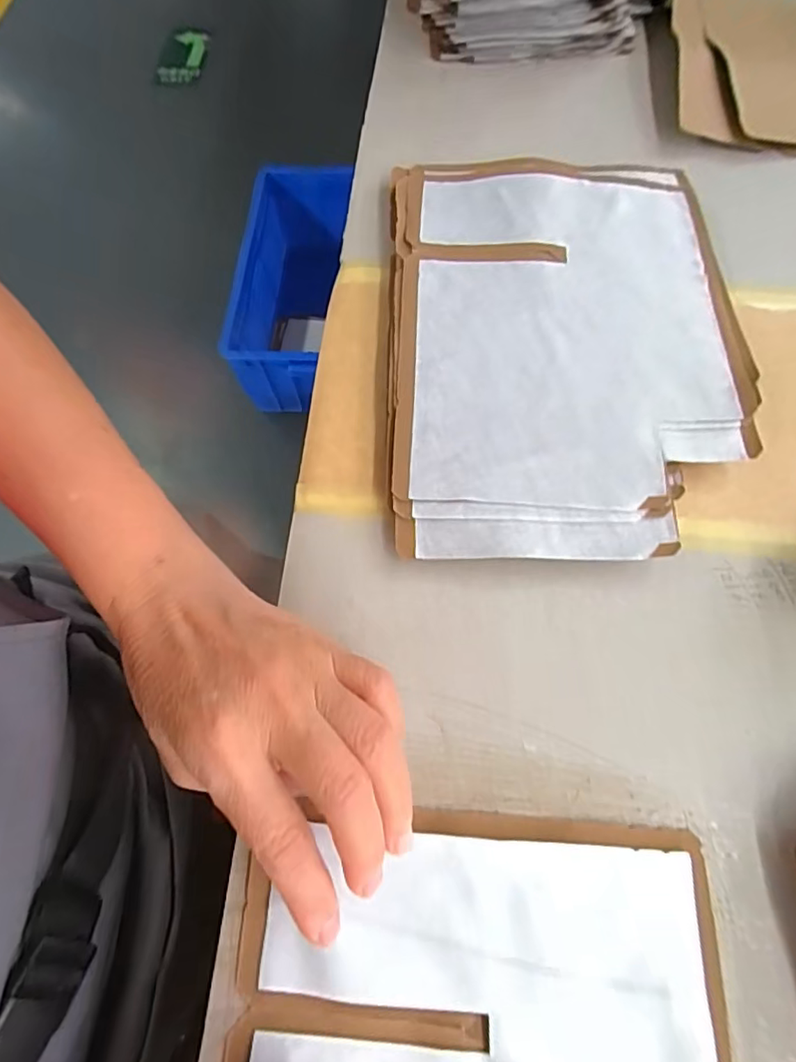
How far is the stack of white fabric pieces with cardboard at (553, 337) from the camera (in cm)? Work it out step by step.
Endpoints: (573, 167), (575, 562)
True size ~ 23.5 cm
Size in pixels = sqrt((575 - 573)**2 + (562 - 167)**2) = 395 px
Focal length ~ 550 px
Distance = focal length * true size / size in pixels = 550 * 23.5 / 395 = 32.7 cm
